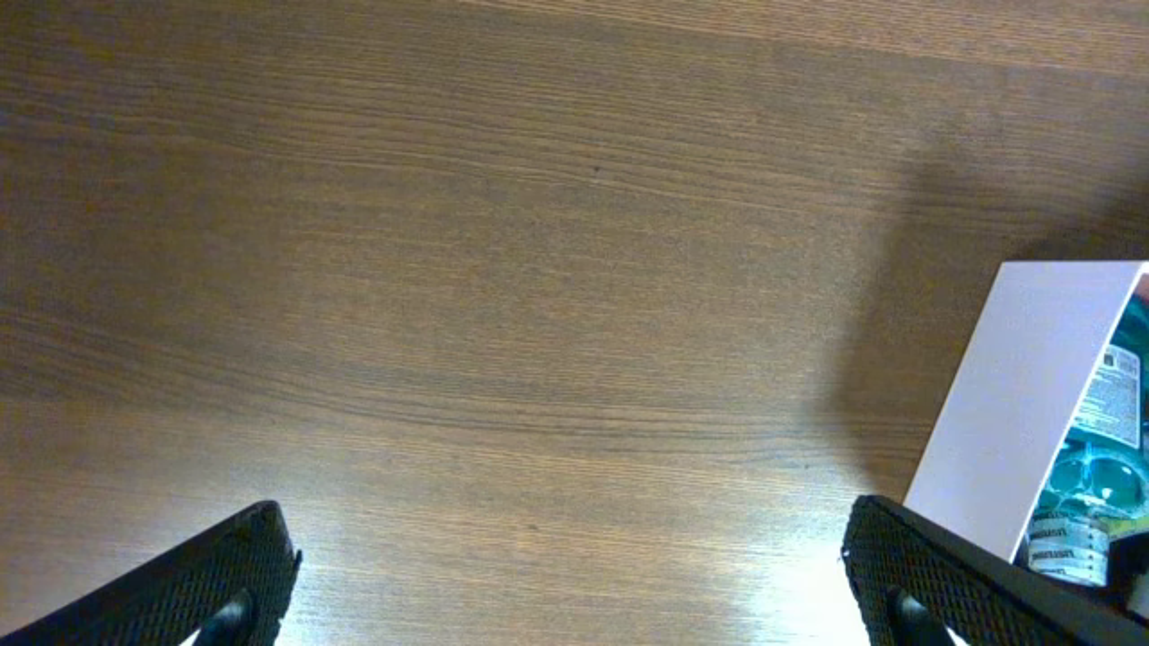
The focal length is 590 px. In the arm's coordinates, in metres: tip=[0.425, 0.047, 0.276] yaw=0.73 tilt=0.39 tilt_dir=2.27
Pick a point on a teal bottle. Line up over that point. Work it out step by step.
Teal bottle: pixel (1096, 492)
Where the gripper would land: (572, 345)
Gap right in the picture ≈ 0.283 m
Gap up in the picture ≈ -0.069 m
Picture right, in the arm's axes = (cos(yaw), sin(yaw)) = (cos(0.73), sin(0.73)) = (0.745, 0.667)
Picture up, in the arm's axes = (-sin(yaw), cos(yaw)) = (-0.667, 0.745)
Move = gap right × picture right + gap up × picture up = 0.283 × (0.745, 0.667) + (-0.069) × (-0.667, 0.745) = (0.257, 0.137) m
Target = tip + move = (0.425, 0.047) + (0.257, 0.137) = (0.682, 0.184) m
Distance to move = √(0.257² + 0.137²) = 0.291 m
Lined up already (within 0.02 m)? 0.291 ≥ 0.02, so no
